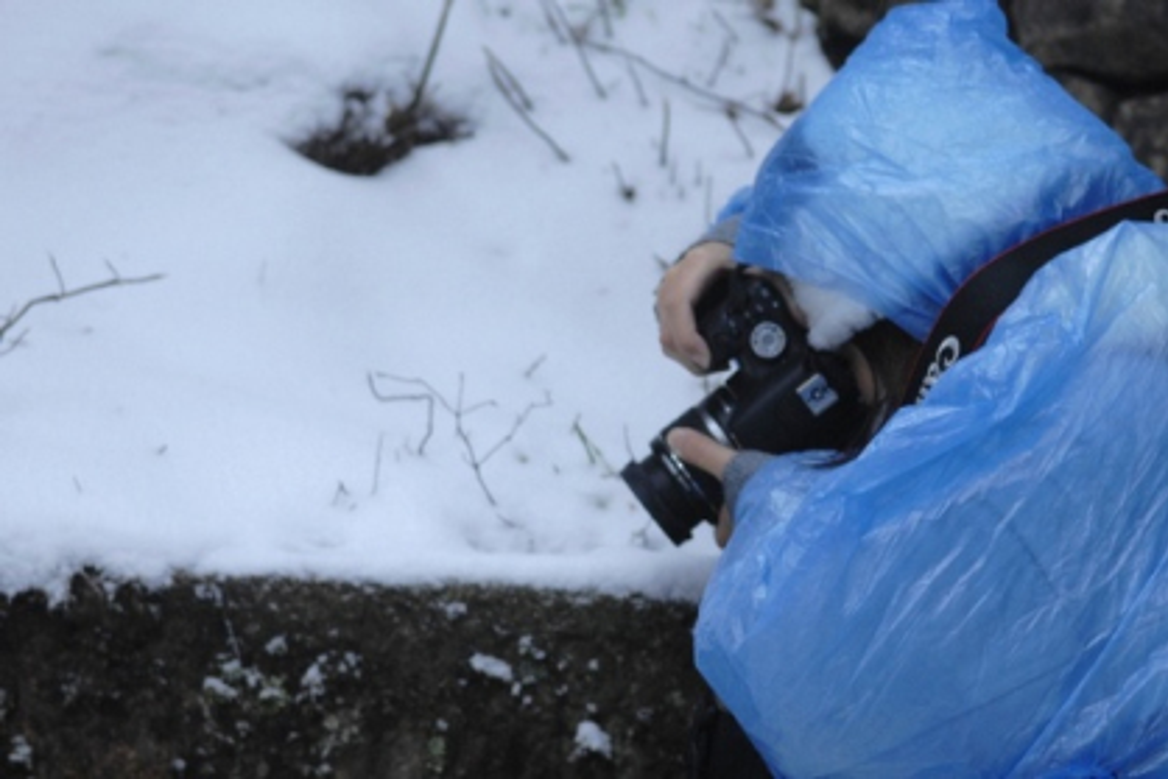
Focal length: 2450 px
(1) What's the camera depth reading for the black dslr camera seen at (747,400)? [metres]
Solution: 2.35 meters
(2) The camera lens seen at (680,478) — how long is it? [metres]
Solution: 0.15 meters
